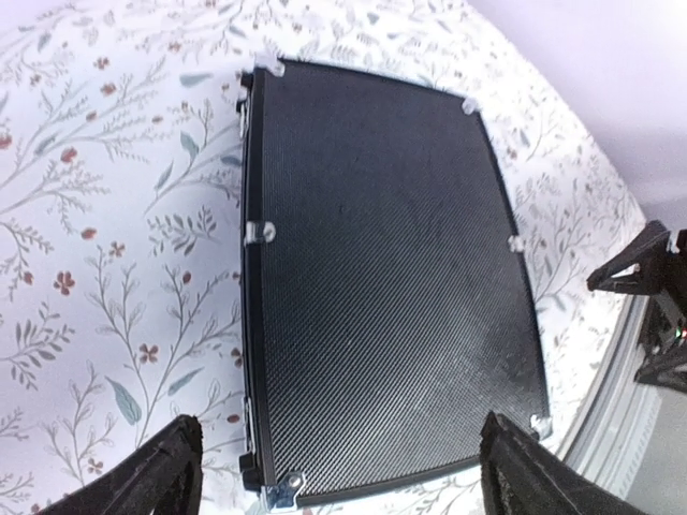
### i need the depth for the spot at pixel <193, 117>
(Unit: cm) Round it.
28 cm

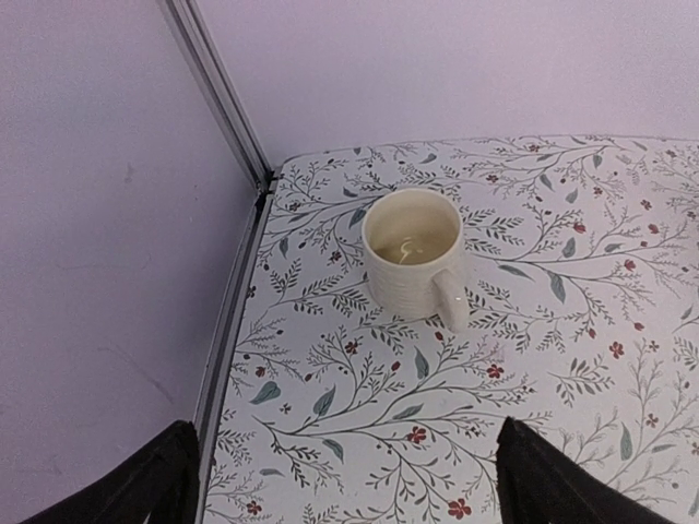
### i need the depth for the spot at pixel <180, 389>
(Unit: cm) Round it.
37 cm

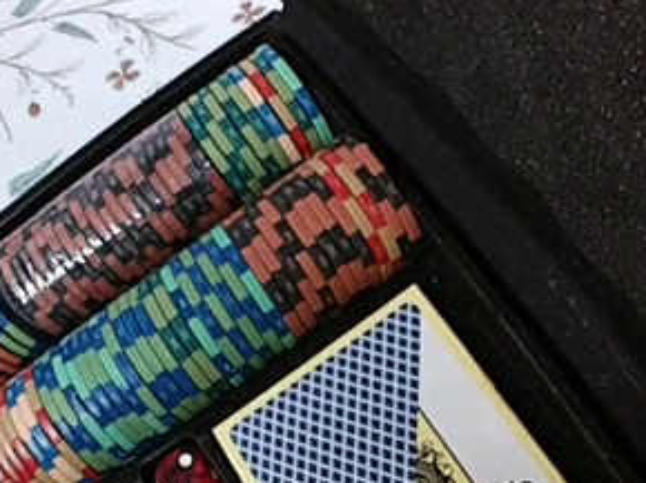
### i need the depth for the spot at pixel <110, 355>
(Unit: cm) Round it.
19 cm

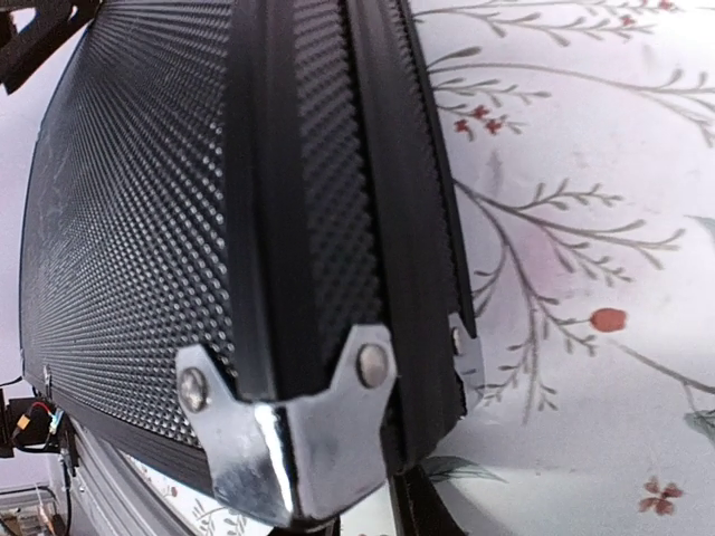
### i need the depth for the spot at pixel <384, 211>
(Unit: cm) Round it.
6 cm

